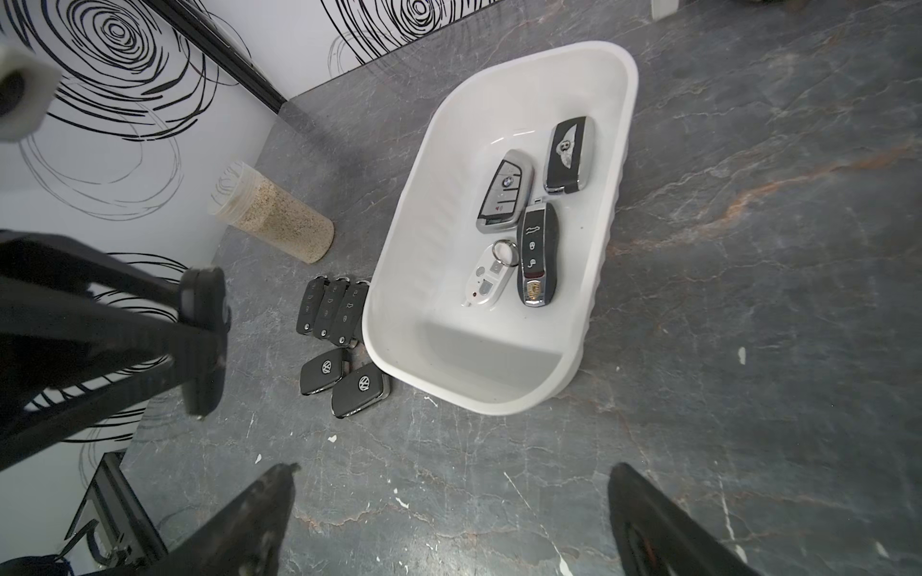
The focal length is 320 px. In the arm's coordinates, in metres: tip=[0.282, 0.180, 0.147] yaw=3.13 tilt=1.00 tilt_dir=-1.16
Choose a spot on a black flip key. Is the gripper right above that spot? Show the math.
Black flip key: pixel (363, 389)
Going straight down, the gripper lands at: (572, 454)
Offset right in the image ≈ -0.172 m
Offset up in the image ≈ 0.045 m
Image right, in the arm's axes = (cos(yaw), sin(yaw)) = (cos(3.13), sin(3.13)) = (-1.000, 0.012)
Image up, in the arm's axes = (-sin(yaw), cos(yaw)) = (-0.012, -1.000)
Move = offset right × image right + offset up × image up = -0.172 × (-1.000, 0.012) + 0.045 × (-0.012, -1.000) = (0.171, -0.047) m
Goal = tip + move = (0.282, 0.180) + (0.171, -0.047) = (0.453, 0.133) m
Length of the move = √(0.171² + (-0.047)²) = 0.177 m
Lined up (within 0.02 m)? 0.177 ≥ 0.02, so no
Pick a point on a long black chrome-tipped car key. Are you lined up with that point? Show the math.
Long black chrome-tipped car key: pixel (539, 226)
Going straight down, the gripper lands at: (572, 454)
Offset right in the image ≈ 0.000 m
Offset up in the image ≈ 0.146 m
Image right, in the arm's axes = (cos(yaw), sin(yaw)) = (cos(3.13), sin(3.13)) = (-1.000, 0.012)
Image up, in the arm's axes = (-sin(yaw), cos(yaw)) = (-0.012, -1.000)
Move = offset right × image right + offset up × image up = 0.000 × (-1.000, 0.012) + 0.146 × (-0.012, -1.000) = (-0.002, -0.146) m
Goal = tip + move = (0.282, 0.180) + (-0.002, -0.146) = (0.280, 0.034) m
Length of the move = √((-0.002)² + (-0.146)²) = 0.146 m
Lined up (within 0.02 m)? 0.146 ≥ 0.02, so no
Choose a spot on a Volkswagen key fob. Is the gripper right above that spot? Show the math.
Volkswagen key fob: pixel (312, 296)
Going straight down, the gripper lands at: (572, 454)
Offset right in the image ≈ -0.271 m
Offset up in the image ≈ 0.147 m
Image right, in the arm's axes = (cos(yaw), sin(yaw)) = (cos(3.13), sin(3.13)) = (-1.000, 0.012)
Image up, in the arm's axes = (-sin(yaw), cos(yaw)) = (-0.012, -1.000)
Move = offset right × image right + offset up × image up = -0.271 × (-1.000, 0.012) + 0.147 × (-0.012, -1.000) = (0.269, -0.150) m
Goal = tip + move = (0.282, 0.180) + (0.269, -0.150) = (0.551, 0.030) m
Length of the move = √(0.269² + (-0.150)²) = 0.308 m
Lined up (within 0.02 m)? 0.308 ≥ 0.02, so no
